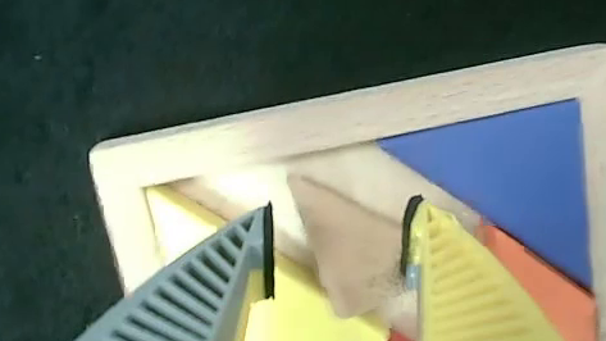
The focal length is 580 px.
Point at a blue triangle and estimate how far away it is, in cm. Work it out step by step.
Location: (514, 166)
Opposite edges: (483, 216), (561, 102)
Apparent span = √((561 - 483)² + (216 - 102)²) = 138 px
Real span ≈ 3.2 cm
Distance = focal length · real span / apparent span = 580 · 3.2 / 138 = 13.4 cm
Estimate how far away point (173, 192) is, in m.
0.137
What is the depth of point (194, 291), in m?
0.101
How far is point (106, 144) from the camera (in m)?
0.133
